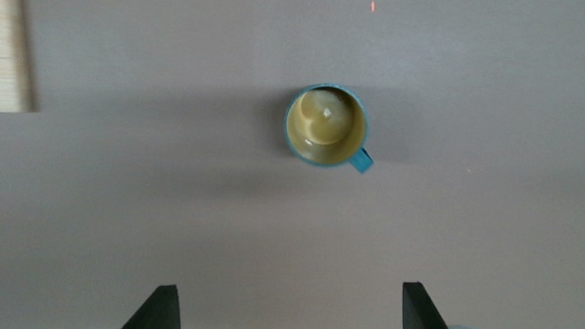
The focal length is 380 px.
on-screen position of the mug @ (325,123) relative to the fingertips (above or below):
above
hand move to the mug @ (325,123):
2.6 cm to the right / 5.9 cm up / 30.5 cm forward
